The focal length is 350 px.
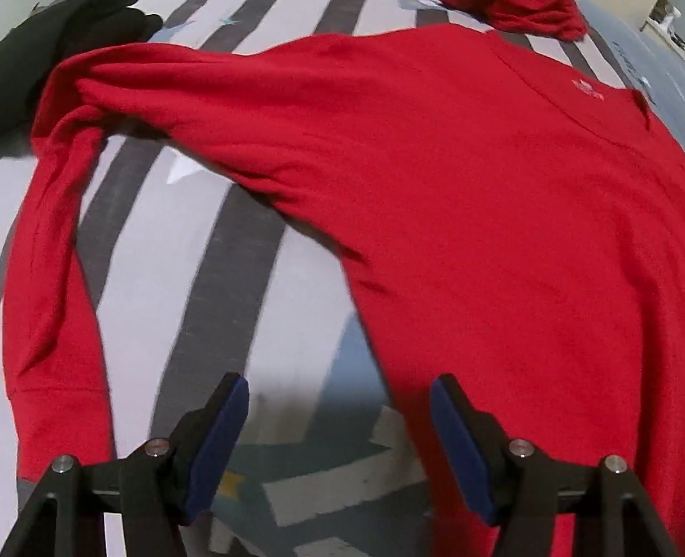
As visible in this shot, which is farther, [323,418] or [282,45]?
[282,45]

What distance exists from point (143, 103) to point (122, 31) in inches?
6.29

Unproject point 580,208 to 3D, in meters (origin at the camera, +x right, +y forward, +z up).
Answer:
(0.163, 0.195, 0.048)

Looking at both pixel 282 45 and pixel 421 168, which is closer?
pixel 421 168

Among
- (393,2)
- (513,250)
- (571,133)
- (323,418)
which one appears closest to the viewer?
(323,418)

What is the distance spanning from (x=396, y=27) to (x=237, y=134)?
8.97 inches

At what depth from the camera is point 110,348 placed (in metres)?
0.153

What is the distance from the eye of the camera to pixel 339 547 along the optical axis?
0.124 m

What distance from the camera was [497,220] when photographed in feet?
0.609

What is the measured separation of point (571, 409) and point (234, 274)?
0.630 ft

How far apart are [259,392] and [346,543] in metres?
0.083

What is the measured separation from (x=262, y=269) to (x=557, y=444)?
0.585 feet

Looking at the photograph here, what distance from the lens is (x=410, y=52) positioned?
248mm

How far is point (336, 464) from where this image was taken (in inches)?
5.55

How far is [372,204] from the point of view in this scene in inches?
7.12

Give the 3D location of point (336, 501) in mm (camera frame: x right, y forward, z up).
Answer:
(-2, 134, -100)

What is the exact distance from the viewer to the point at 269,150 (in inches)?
7.20

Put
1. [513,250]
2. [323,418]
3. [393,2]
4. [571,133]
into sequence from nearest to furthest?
[323,418] < [513,250] < [571,133] < [393,2]

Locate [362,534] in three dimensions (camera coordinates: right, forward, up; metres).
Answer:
(0.009, 0.128, -0.116)

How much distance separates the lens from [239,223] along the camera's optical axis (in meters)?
0.183

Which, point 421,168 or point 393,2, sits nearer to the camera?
point 421,168

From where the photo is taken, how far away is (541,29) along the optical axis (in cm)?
30.2

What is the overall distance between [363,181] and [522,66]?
23.6cm
